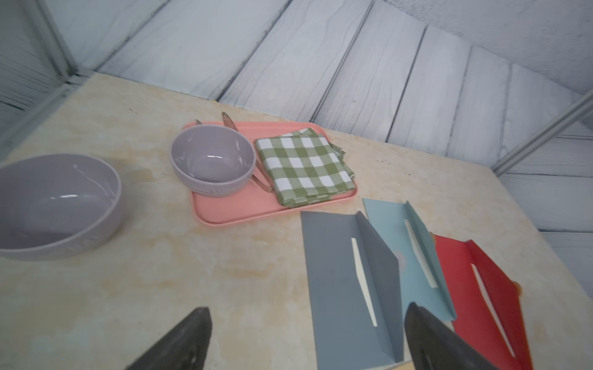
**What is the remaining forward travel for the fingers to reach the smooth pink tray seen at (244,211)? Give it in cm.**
21.5

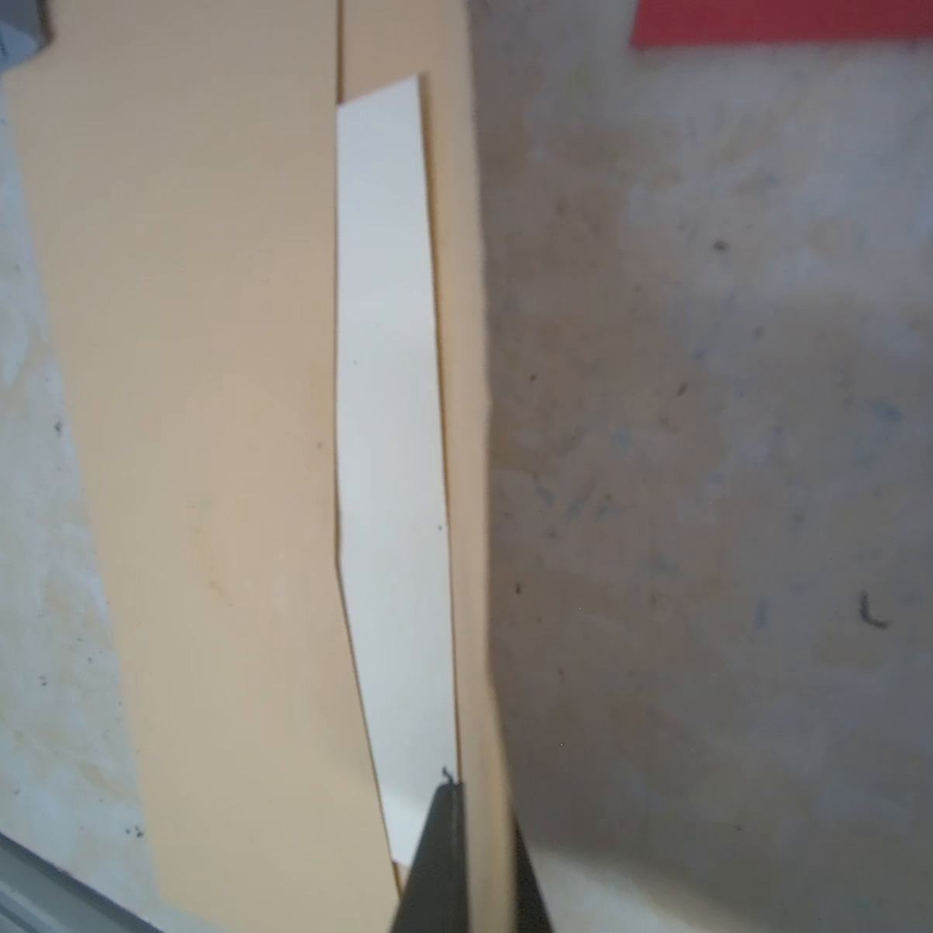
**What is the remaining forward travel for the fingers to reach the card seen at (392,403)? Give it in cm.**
2.8

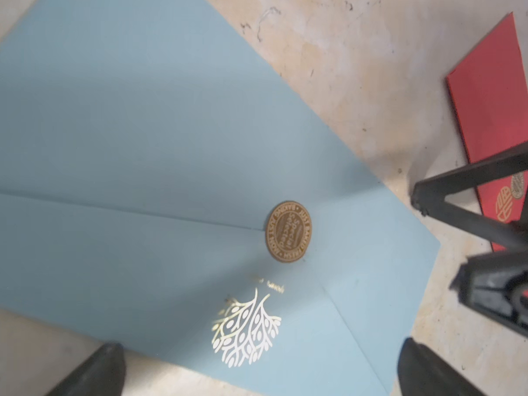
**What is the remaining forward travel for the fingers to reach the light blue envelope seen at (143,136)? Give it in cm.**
3.0

